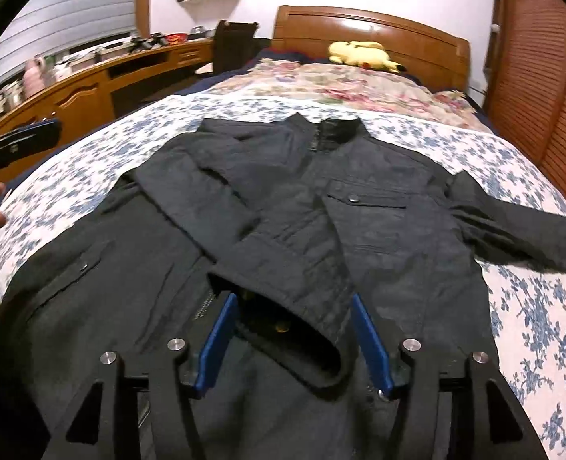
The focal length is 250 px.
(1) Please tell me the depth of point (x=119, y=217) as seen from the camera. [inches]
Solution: About 8.8 inches.
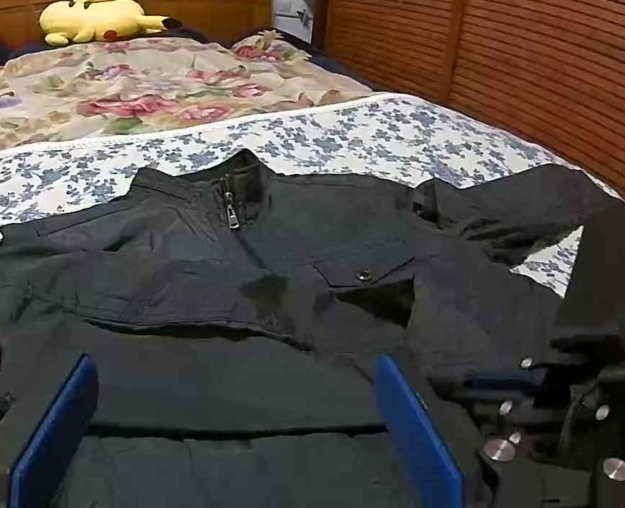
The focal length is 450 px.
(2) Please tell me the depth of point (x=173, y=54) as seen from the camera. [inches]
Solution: About 49.3 inches.
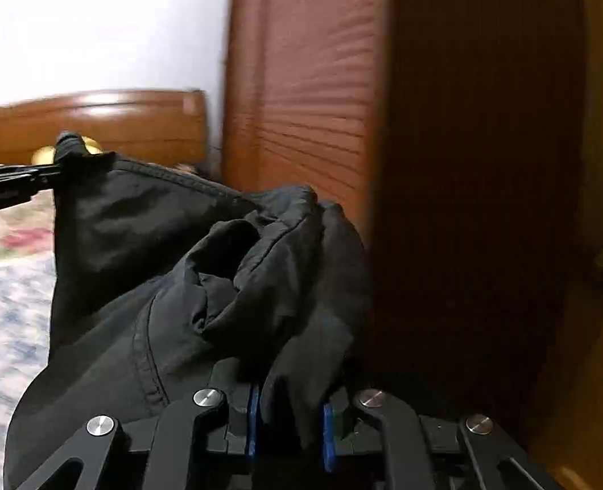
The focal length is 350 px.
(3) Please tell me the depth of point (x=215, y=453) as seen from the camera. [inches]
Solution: About 2.6 inches.
